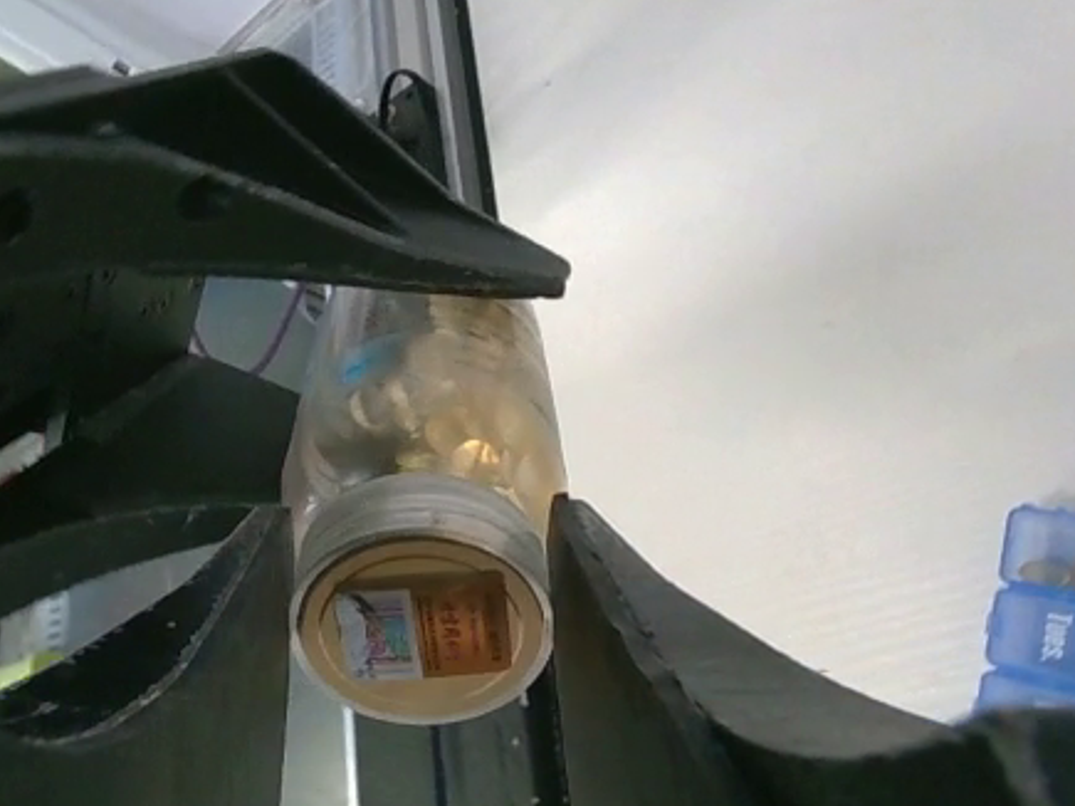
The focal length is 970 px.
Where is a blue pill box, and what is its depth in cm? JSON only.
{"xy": [1071, 639], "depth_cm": 30.6}
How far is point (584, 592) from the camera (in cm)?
10.7
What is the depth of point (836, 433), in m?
0.401
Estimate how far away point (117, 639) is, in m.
0.090
